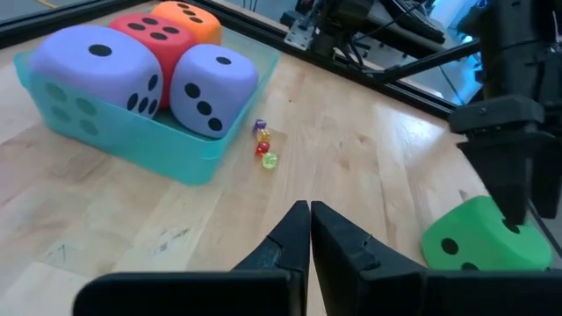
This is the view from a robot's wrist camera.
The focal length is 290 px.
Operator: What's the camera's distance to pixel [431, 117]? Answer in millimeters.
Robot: 622 millimeters
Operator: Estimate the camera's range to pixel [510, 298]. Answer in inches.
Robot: 1.4 inches
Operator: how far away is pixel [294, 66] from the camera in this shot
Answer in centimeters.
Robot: 57.0 centimeters
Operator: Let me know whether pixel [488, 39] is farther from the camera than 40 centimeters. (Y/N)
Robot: N
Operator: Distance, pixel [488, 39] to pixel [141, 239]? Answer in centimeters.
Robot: 35.9 centimeters
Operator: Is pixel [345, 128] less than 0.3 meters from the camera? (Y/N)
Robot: N
